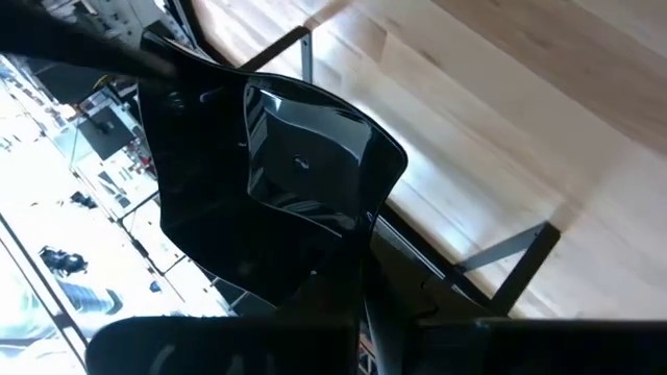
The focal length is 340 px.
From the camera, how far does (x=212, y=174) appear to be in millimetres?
141

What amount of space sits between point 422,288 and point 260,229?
0.291ft

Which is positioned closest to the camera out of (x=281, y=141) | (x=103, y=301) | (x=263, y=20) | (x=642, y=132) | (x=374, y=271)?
(x=374, y=271)

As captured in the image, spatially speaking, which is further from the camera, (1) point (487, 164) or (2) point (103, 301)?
(2) point (103, 301)

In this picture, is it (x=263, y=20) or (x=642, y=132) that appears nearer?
(x=642, y=132)

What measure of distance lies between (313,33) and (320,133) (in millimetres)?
274

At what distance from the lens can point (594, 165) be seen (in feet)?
0.707

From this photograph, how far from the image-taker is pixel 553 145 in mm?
228

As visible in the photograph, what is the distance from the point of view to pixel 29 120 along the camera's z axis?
3208 mm

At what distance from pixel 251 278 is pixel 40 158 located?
420.0 centimetres

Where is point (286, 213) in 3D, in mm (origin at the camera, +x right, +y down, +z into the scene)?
(-21, 10, 142)

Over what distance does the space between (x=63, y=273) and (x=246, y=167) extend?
3.947 metres

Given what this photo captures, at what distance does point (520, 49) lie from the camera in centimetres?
20.2

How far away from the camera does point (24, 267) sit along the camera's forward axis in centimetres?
259.1

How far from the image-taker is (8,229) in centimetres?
281.8

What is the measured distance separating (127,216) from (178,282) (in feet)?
2.858

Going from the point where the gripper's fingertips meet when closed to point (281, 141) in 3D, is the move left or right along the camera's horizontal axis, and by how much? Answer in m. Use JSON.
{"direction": "left", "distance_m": 0.031}

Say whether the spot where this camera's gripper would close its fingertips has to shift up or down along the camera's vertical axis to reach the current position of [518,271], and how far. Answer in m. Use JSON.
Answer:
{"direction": "down", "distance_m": 0.045}

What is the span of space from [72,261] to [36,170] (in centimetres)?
94.7

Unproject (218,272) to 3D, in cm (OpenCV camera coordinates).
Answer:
(-4.8, 3.4, 13.8)

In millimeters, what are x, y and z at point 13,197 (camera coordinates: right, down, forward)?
(-2987, 65, 3086)

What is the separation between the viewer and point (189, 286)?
3535 millimetres

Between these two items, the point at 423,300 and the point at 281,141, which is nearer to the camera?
the point at 423,300

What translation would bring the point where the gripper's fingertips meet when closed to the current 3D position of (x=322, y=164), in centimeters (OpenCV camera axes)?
(-1.5, -2.9, 1.6)

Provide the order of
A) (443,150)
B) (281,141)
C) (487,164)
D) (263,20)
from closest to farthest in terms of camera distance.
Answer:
(281,141) < (487,164) < (443,150) < (263,20)

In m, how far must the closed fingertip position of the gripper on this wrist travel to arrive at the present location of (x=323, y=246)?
0.027

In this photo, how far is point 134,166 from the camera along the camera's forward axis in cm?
349.4
